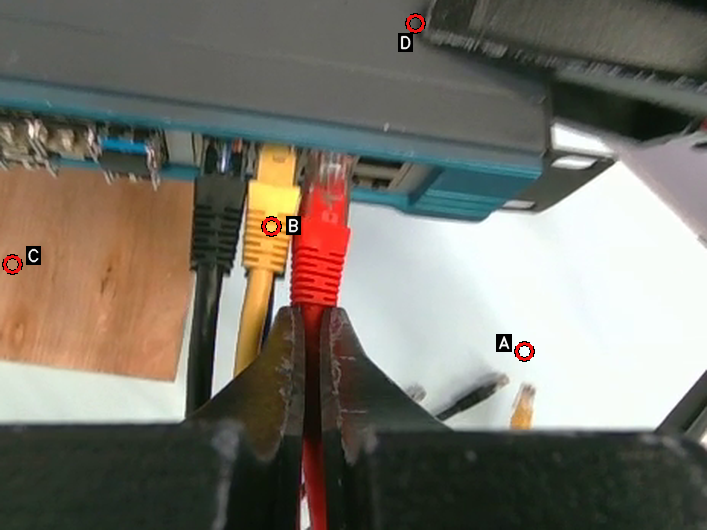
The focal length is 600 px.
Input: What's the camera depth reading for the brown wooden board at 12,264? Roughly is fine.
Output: It's roughly 402 mm from the lens.
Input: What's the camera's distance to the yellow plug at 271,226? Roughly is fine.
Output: I'd say 152 mm.
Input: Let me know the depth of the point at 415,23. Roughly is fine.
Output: 158 mm or so.
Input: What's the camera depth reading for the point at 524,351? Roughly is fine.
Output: Around 462 mm.
